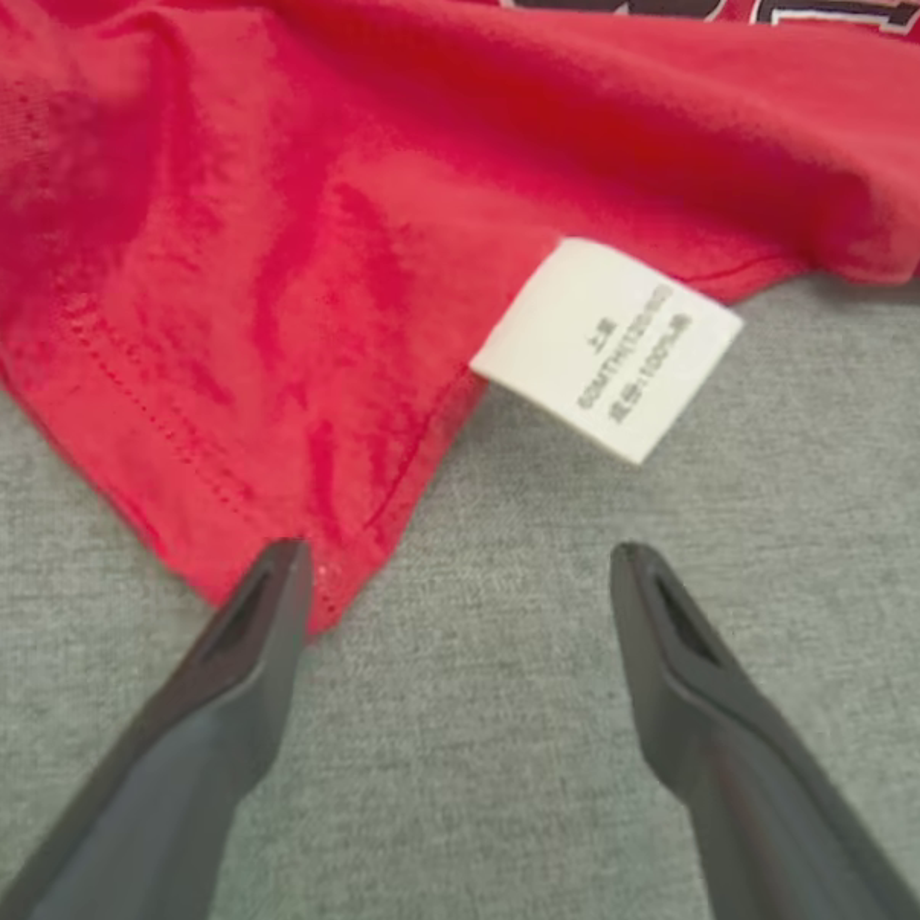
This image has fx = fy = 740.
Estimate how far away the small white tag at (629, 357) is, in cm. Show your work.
Physical span ≈ 3.0 cm
Endpoints: (521, 292), (695, 397)
Span in the image = √((695 − 521)² + (397 − 292)²) = 203 px
Distance from the camera = focal length × physical span ÷ span in the image = 740 × 3.0 ÷ 203 = 10.9 cm
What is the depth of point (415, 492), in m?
0.120
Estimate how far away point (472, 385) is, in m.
0.120
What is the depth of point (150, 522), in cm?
10.9
